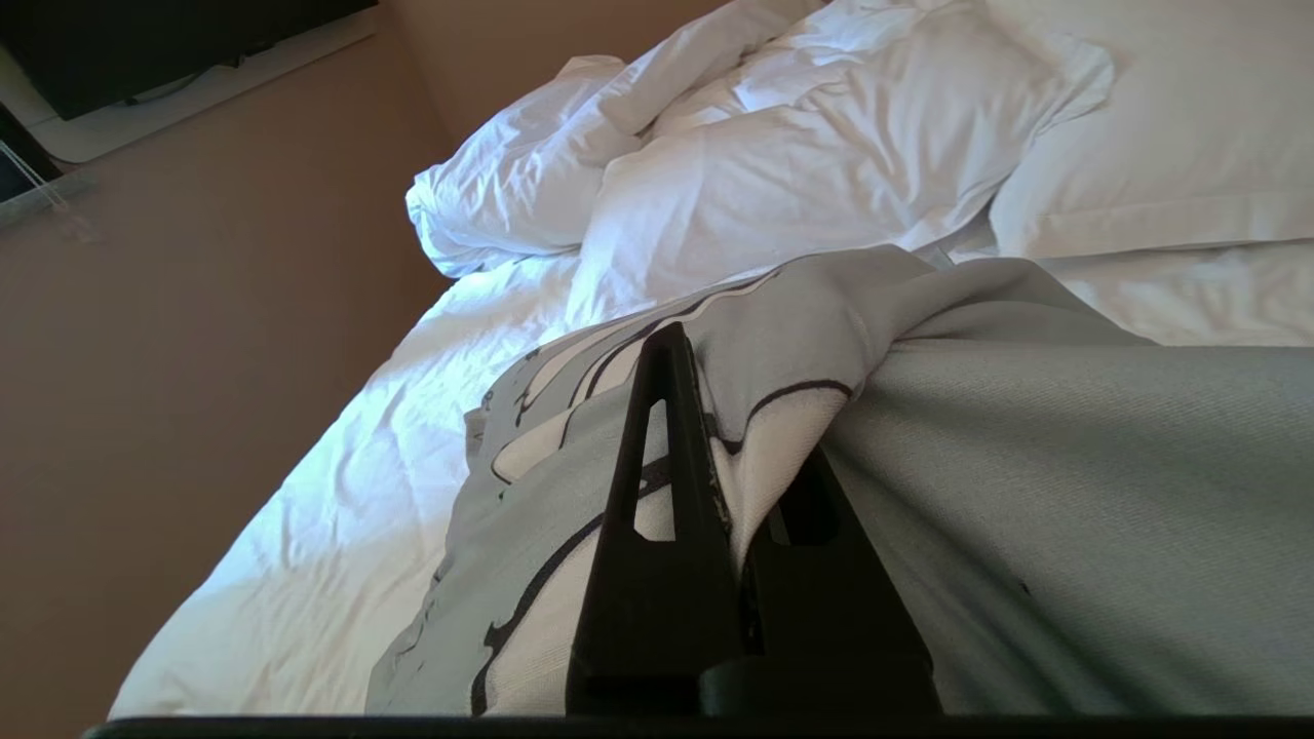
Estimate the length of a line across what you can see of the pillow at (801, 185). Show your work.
True size ≈ 71.5 cm
Edge pixels: (576, 321), (1028, 49)
Size in pixels = sqrt((1028 - 576)^2 + (321 - 49)^2) = 528 px
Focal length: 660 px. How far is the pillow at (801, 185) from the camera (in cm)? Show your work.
Distance = focal length * true size / size in pixels = 660 * 71.5 / 528 = 89.4 cm
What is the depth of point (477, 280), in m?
1.414
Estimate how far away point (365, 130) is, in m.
2.325
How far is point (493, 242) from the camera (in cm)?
132.0
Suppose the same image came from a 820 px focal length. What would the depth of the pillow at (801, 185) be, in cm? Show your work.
Distance = focal length * true size / size in pixels = 820 * 71.5 / 528 = 111.0 cm
